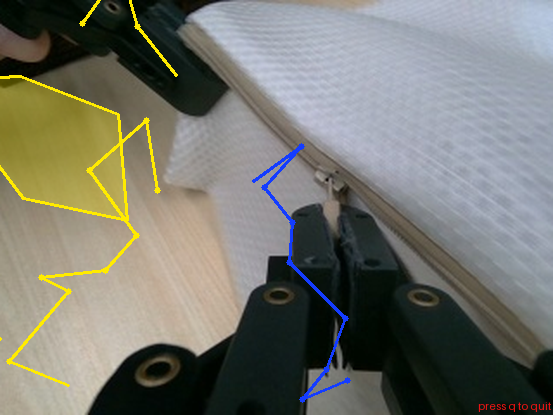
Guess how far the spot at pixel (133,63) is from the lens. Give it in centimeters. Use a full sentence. Along the camera's viewing axis, the spot at pixel (133,63) is 14.4 cm out.
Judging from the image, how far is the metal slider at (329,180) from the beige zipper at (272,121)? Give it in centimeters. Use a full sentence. Between the metal slider at (329,180) and the beige zipper at (272,121), the distance is 2.9 cm.
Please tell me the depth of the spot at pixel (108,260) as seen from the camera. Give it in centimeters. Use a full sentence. The scene depth at the spot at pixel (108,260) is 17.2 cm.
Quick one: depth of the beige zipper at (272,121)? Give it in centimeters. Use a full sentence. The distance from the camera to the beige zipper at (272,121) is 11.3 cm.
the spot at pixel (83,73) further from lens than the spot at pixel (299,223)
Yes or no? yes
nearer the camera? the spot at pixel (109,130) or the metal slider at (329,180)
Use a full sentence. Looking at the spot at pixel (109,130) and the metal slider at (329,180), what sits nearer the lens is the metal slider at (329,180).
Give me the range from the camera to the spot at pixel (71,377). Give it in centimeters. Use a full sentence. The spot at pixel (71,377) sits 14.5 cm from the camera.
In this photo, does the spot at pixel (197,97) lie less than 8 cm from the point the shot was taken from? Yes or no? no
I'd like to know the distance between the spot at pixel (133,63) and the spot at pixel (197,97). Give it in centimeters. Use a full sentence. A string stretched from the spot at pixel (133,63) to the spot at pixel (197,97) would measure 2.6 cm.
